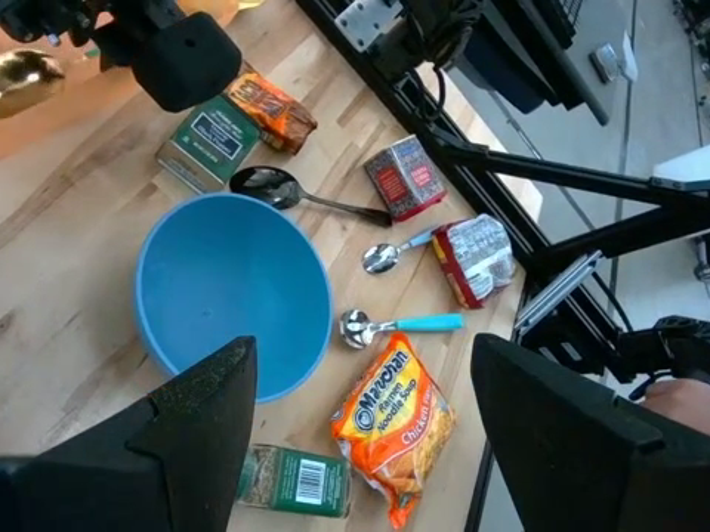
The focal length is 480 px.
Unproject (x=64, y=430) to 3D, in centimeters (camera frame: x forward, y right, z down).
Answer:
(29.2, -18.6, 10.6)

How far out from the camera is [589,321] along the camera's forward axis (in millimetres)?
781

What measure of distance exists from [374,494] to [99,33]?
16.57 inches

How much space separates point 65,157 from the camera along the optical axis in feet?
1.125

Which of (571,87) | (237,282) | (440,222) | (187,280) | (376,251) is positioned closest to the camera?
(187,280)

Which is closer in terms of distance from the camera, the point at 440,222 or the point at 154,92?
the point at 154,92

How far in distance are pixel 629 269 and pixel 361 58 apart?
11.382 ft

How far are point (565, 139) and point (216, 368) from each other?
3648 mm

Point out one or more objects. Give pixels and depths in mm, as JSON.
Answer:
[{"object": "blue bowl", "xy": [234, 297], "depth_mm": 389}, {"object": "tabletop", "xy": [40, 297], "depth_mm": 305}]

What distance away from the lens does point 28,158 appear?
32.5 cm

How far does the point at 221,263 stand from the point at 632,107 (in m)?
5.185

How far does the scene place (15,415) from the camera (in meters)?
0.277

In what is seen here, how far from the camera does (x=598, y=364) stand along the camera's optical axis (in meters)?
0.806

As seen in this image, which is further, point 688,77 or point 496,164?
point 688,77

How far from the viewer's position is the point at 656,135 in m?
4.769

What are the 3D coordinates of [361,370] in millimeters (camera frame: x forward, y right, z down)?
(467, 6, 101)

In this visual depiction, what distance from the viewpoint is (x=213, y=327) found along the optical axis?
37.2 centimetres

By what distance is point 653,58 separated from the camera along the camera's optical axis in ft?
17.478
